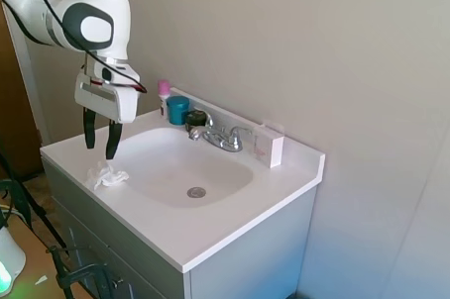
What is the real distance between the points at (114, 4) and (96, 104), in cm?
21.2
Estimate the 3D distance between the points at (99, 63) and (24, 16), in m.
0.15
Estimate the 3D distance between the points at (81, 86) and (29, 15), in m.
0.19
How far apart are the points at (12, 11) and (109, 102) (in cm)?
23.7
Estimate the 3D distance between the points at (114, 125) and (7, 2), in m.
0.29
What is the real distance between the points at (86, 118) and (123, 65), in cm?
16.6
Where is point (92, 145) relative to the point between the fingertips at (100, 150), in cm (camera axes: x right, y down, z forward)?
-2.8, -1.7, 2.4
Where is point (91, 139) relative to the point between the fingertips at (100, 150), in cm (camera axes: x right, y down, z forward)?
-2.7, -3.1, 1.7
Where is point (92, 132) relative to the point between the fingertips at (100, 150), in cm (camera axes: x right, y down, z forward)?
-2.3, -4.7, 1.2
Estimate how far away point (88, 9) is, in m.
0.71
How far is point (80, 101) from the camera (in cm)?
90.7
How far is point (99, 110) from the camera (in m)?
0.86
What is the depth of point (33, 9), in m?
0.73
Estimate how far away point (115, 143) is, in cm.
87.7
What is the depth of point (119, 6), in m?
0.79
